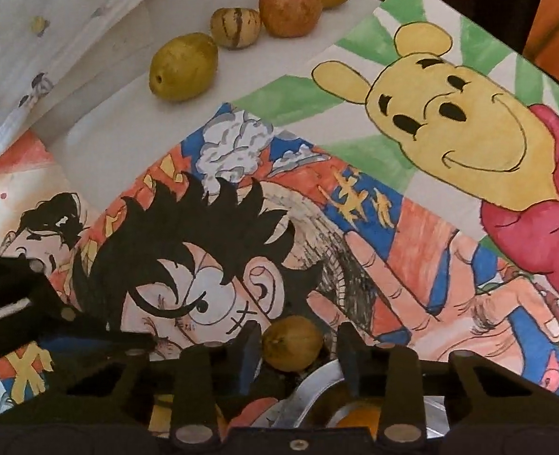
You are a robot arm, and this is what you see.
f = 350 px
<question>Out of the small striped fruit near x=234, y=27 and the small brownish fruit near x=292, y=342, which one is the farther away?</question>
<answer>The small striped fruit</answer>
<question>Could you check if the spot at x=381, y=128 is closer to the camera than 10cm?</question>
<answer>No</answer>
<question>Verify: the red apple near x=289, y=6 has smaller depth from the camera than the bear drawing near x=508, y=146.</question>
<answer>No</answer>
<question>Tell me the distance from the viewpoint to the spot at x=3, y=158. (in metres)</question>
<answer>Approx. 0.252m</answer>
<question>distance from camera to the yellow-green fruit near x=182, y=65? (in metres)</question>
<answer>Approx. 0.250m</answer>
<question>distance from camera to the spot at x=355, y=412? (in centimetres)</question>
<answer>Approx. 14.7cm</answer>
